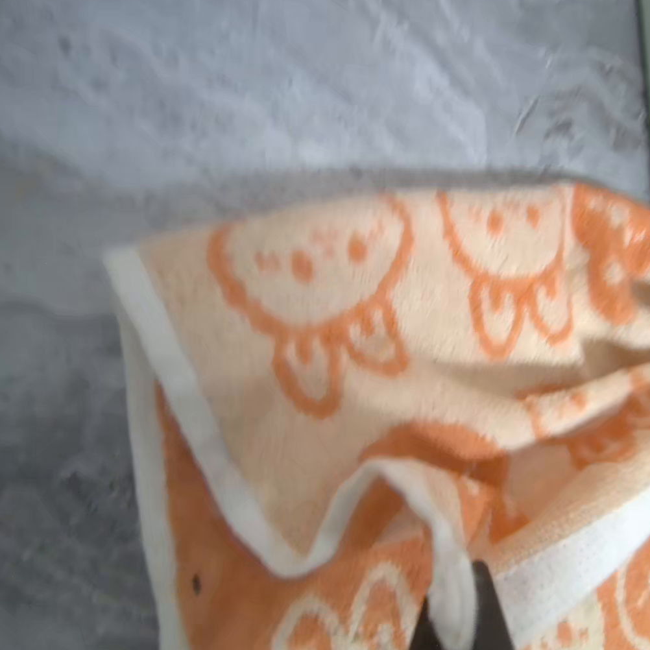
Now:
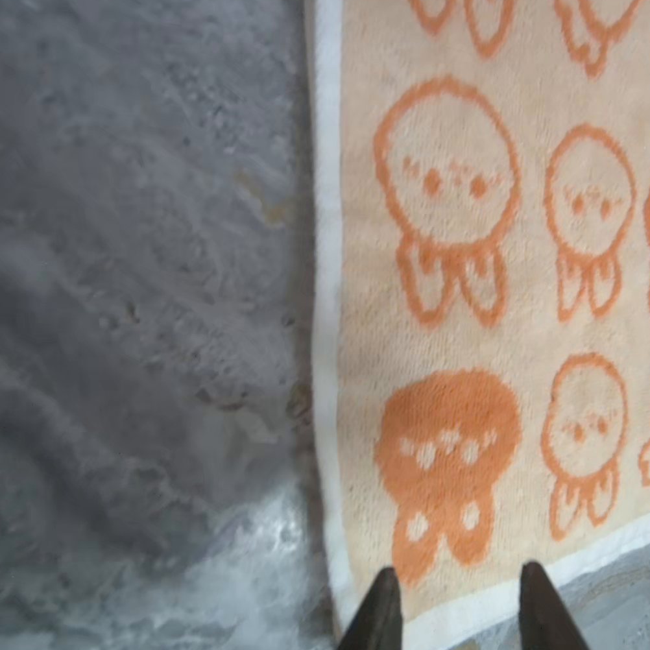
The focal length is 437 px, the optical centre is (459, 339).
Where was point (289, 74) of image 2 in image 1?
out of view
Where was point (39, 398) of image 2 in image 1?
out of view
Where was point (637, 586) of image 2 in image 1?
out of view
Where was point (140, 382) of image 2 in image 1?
out of view
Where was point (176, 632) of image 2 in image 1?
out of view
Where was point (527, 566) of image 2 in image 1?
moved
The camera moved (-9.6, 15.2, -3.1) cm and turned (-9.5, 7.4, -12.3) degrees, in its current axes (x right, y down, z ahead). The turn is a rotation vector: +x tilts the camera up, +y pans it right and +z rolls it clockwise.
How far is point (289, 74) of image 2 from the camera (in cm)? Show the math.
In image 1: out of view, so can't triangulate
Depth by eye ≈ 10.5 cm
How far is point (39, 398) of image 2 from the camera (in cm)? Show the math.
In image 1: out of view, so can't triangulate
Depth by eye ≈ 8.7 cm
